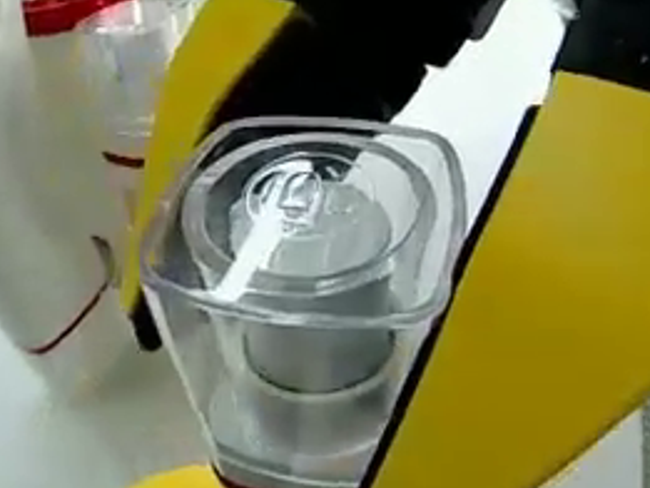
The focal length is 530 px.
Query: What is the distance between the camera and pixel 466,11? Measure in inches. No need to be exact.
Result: 3 inches
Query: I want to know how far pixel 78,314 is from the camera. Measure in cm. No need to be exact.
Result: 16 centimetres
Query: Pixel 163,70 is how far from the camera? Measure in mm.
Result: 130 millimetres
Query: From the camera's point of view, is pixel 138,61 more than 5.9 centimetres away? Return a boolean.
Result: true
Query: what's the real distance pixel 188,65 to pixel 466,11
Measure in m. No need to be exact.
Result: 0.05 metres
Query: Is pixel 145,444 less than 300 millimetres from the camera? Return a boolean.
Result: true
